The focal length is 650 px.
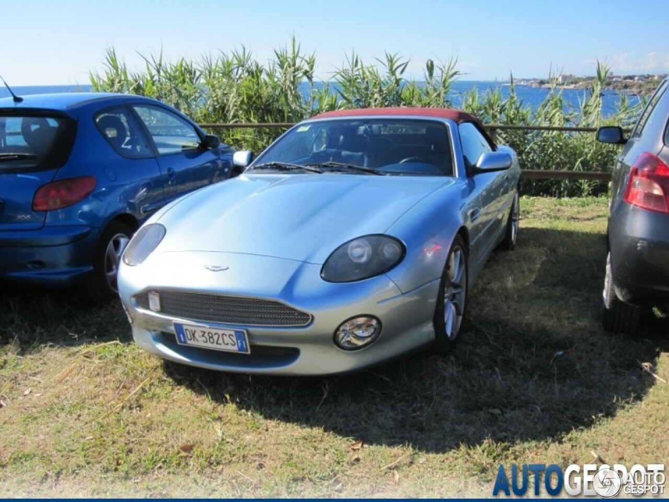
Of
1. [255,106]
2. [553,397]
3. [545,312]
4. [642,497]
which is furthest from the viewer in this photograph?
[255,106]

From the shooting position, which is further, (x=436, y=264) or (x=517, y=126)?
(x=517, y=126)

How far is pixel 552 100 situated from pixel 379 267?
793cm

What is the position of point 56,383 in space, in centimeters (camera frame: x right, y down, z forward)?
(-149, 71, 348)

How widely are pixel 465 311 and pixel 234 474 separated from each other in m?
1.74

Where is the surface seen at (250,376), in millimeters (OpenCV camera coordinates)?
(-442, 663, 3410)

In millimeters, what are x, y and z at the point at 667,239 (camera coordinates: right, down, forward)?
(1627, -57, 3158)

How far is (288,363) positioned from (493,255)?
10.2 feet

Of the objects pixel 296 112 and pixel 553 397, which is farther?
pixel 296 112

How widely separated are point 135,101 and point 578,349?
12.3 feet

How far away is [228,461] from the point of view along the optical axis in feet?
8.96

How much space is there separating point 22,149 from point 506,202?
358cm

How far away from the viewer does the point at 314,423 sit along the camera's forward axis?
299 centimetres

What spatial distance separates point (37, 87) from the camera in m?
20.8

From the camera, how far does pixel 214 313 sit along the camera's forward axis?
3020 millimetres

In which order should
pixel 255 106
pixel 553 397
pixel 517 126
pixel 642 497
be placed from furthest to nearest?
pixel 255 106, pixel 517 126, pixel 553 397, pixel 642 497

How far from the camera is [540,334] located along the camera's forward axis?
382 centimetres

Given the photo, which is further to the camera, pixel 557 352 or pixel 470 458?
pixel 557 352

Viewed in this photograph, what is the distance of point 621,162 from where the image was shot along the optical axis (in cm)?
417

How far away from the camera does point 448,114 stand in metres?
4.69

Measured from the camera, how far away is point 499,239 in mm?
5188

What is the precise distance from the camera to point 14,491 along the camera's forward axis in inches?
102

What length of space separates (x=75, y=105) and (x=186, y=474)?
293cm
